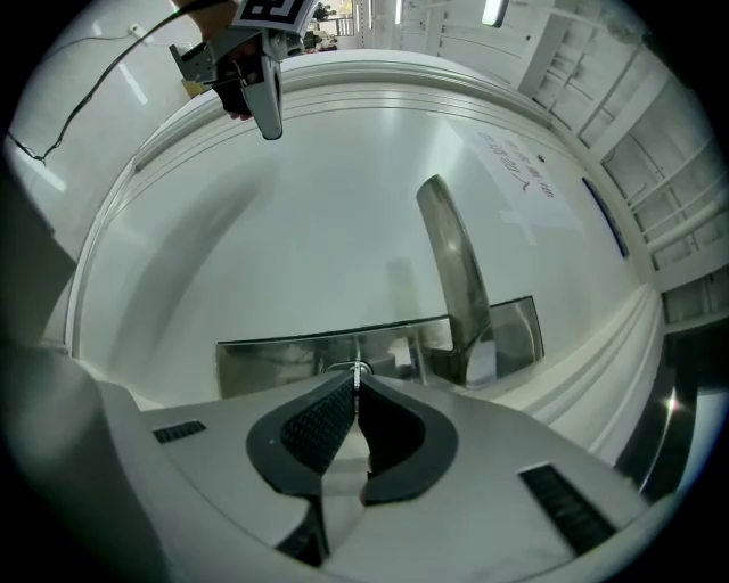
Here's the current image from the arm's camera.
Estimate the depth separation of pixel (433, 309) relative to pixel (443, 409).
3.5 inches

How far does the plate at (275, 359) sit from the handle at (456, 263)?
6.0 inches

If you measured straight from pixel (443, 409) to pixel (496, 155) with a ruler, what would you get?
16.1 inches

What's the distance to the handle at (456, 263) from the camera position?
3.5 inches

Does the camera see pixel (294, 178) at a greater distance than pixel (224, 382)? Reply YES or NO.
YES

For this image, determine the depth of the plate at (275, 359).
5.2 inches

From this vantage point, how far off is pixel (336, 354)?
5.3 inches

